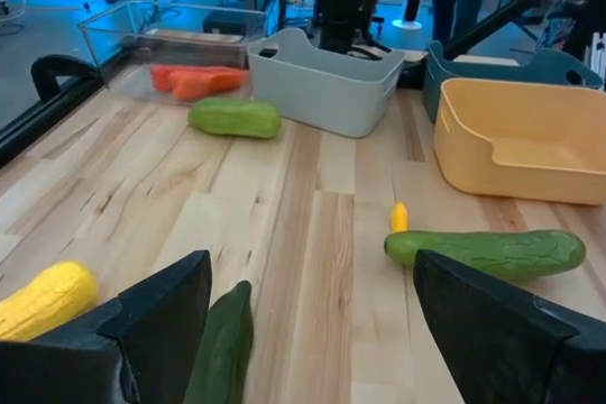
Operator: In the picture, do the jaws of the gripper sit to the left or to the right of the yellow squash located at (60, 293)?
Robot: right
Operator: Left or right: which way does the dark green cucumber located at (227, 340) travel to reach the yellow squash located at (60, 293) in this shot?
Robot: left
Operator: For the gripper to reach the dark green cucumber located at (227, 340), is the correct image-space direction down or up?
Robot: down
